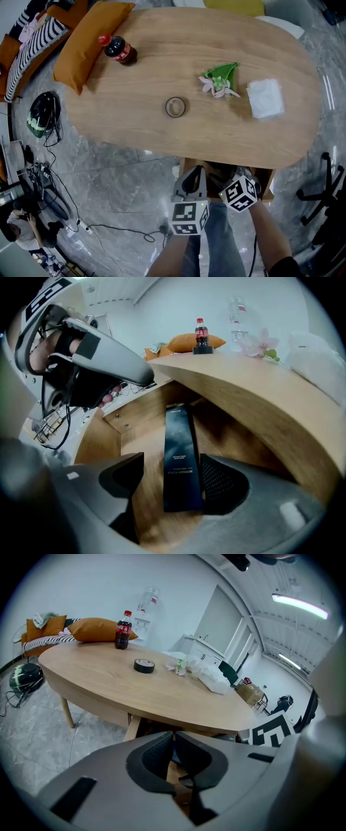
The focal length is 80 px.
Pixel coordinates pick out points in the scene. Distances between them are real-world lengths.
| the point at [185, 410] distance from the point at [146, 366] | 10.6 centimetres |
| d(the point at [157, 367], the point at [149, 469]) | 17.2 centimetres |
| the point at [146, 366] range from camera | 7.0 centimetres |
